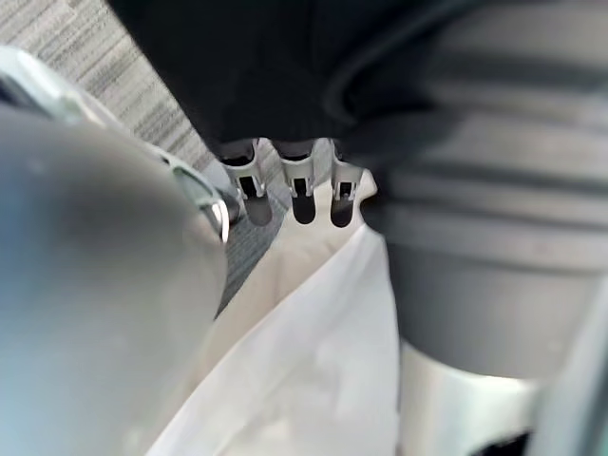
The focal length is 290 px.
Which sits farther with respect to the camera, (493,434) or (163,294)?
(163,294)

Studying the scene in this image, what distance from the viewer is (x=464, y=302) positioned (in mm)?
66

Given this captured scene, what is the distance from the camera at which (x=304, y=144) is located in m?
0.126

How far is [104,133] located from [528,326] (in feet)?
0.635

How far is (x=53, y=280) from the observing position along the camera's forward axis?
111 mm

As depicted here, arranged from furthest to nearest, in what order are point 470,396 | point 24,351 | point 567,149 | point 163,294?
point 163,294 → point 24,351 → point 470,396 → point 567,149

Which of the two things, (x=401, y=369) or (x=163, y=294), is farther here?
(x=163, y=294)

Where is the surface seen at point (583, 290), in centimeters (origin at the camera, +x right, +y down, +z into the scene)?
(5.7, 1.1, 6.0)

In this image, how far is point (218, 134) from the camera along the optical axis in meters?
0.087

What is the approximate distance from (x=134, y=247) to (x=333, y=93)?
0.119 metres

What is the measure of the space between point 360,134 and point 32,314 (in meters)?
0.132

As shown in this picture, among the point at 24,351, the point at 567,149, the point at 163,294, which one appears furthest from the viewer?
the point at 163,294

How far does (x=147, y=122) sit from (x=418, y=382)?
2.597 feet

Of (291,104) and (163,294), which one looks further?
(163,294)

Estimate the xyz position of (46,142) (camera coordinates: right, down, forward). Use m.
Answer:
(-0.119, -0.042, 0.128)

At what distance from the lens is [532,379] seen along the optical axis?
71 mm

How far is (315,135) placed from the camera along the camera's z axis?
3.13 inches

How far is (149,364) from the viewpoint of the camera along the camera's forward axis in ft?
0.490

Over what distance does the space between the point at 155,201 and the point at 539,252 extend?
0.157 metres

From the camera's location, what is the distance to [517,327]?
0.065 meters

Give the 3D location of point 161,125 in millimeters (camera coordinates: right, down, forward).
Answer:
(-356, -264, 683)

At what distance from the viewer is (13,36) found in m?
0.629
